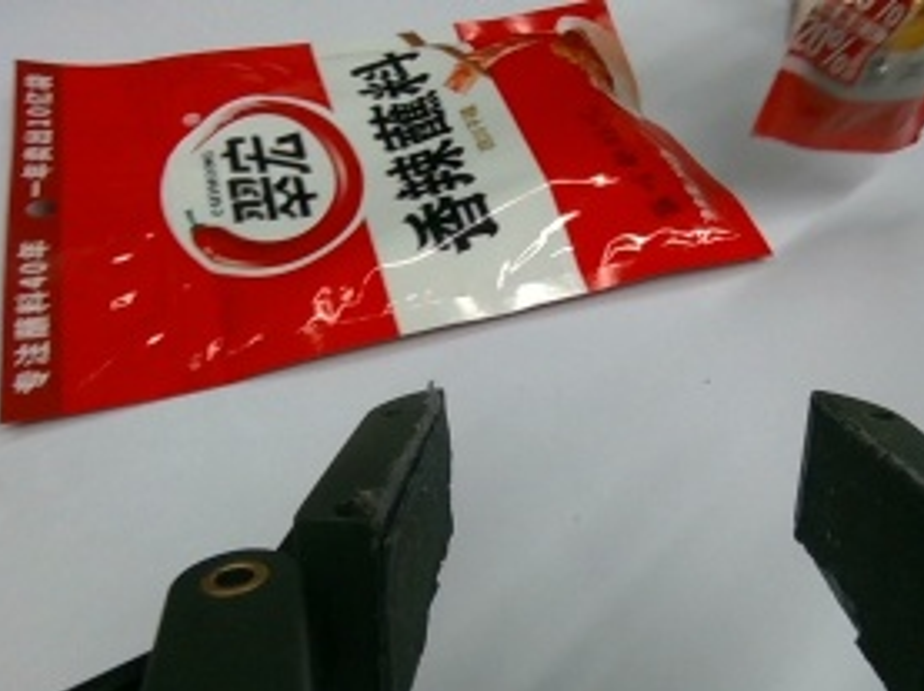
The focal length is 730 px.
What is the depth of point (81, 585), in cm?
16.1
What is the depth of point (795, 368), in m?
0.216
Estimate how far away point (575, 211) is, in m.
0.232
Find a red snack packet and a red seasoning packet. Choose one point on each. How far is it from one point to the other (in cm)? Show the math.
Red snack packet: at (862, 78), depth ≈ 22.3 cm
Red seasoning packet: at (291, 205), depth ≈ 23.5 cm
Gap in the image plane ≈ 18.4 cm
Depth gap = 23.5 - 22.3 = 1.2 cm
Total distance = √(gap in the image plane² + depth gap²) = √(18.4² + 1.2²) = 18.4 cm
